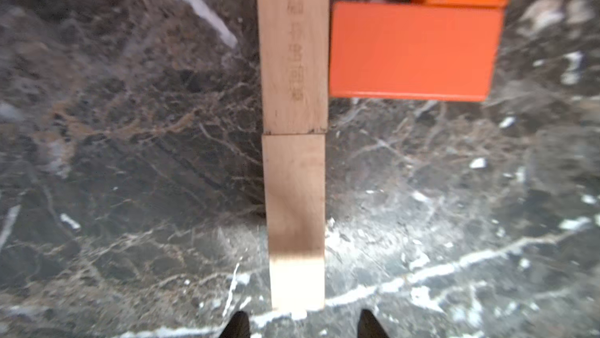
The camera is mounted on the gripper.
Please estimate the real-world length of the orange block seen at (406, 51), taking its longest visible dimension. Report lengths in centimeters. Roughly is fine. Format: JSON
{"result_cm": 6}

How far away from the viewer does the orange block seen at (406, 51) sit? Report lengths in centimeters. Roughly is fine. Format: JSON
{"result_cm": 10}

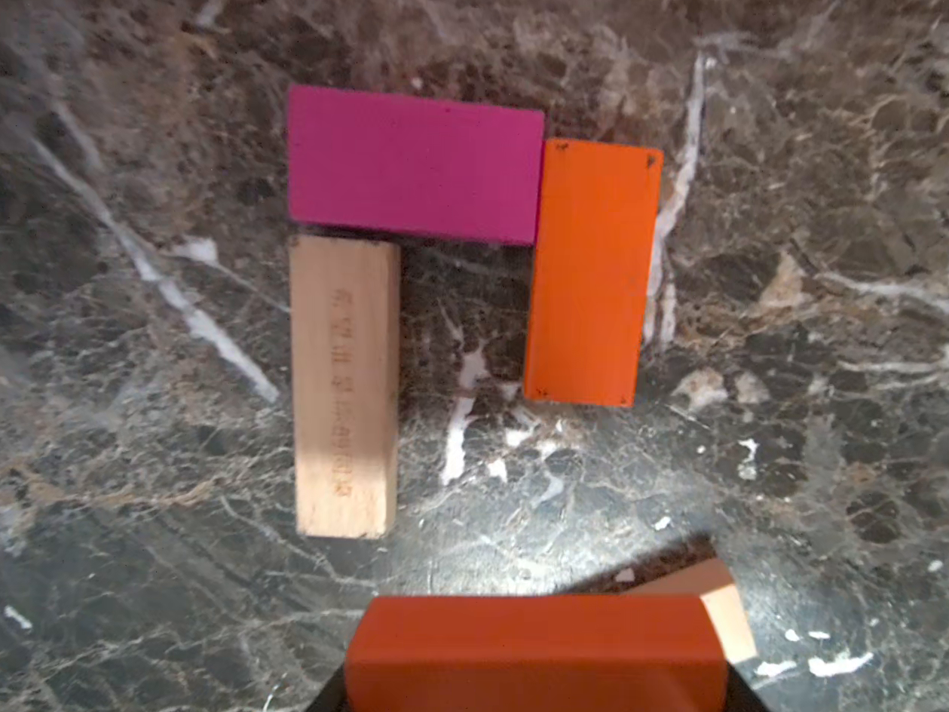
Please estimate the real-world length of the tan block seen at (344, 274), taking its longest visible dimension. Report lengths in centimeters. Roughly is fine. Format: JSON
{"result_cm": 7}

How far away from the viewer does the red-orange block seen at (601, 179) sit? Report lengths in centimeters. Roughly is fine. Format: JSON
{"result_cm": 12}

